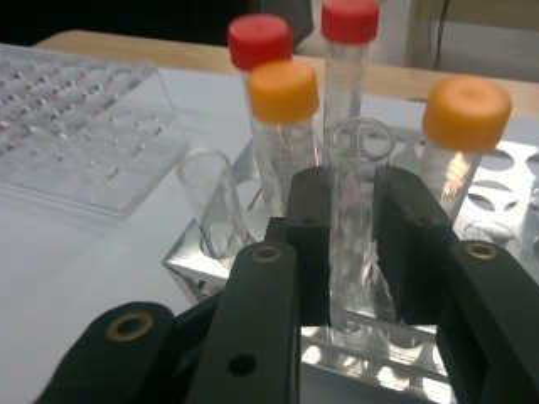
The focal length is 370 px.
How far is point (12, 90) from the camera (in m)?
0.237
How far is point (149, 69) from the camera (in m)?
0.242
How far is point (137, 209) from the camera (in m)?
0.254
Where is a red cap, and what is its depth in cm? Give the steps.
Pixel: (258, 31)
Edge pixels: (230, 45), (290, 35)
Size in pixels = sqrt((290 - 230)^2 + (45 - 35)^2) = 61 px
Actual size ≈ 2.0 cm
Distance from the camera = focal length * actual size / size in pixels = 370 * 2.0 / 61 = 12.1 cm
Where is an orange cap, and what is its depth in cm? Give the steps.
Pixel: (469, 105)
Edge pixels: (427, 100), (504, 126)
Size in pixels = sqrt((504 - 427)^2 + (126 - 100)^2) = 81 px
Actual size ≈ 2.0 cm
Distance from the camera = focal length * actual size / size in pixels = 370 * 2.0 / 81 = 9.1 cm
